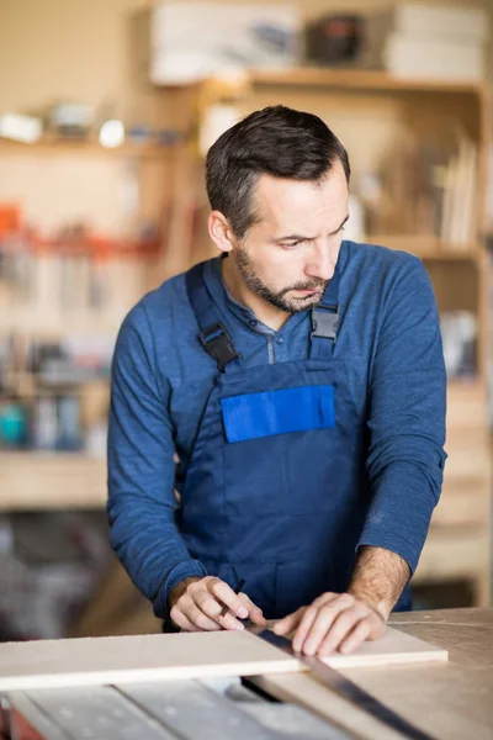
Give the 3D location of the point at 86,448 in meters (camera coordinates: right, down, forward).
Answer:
(-0.60, 0.29, 4.30)

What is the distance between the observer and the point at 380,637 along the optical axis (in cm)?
151

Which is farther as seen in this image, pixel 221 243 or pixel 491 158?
pixel 491 158

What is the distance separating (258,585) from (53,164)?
2975 mm

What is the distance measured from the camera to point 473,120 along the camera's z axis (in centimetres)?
462

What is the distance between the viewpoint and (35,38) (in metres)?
4.50

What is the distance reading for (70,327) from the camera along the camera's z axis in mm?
4637

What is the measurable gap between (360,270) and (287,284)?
0.18m

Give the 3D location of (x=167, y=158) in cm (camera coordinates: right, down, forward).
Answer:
(-32, -85, 460)

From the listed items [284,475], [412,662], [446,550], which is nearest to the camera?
[412,662]

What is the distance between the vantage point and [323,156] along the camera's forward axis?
185cm

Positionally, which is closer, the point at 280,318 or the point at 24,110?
the point at 280,318

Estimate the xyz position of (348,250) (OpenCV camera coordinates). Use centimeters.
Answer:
(18, -21, 205)

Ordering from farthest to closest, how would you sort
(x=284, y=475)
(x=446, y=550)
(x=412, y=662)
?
1. (x=446, y=550)
2. (x=284, y=475)
3. (x=412, y=662)

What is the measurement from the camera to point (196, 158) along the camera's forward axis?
4363mm

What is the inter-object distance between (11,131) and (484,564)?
7.91 ft

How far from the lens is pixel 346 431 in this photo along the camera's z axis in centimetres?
196

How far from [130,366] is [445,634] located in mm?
741

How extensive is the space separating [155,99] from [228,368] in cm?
286

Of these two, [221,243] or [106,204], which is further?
[106,204]

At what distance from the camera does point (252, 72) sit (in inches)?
167

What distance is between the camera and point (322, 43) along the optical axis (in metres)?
4.39

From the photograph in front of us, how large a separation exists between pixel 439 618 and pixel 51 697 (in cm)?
65
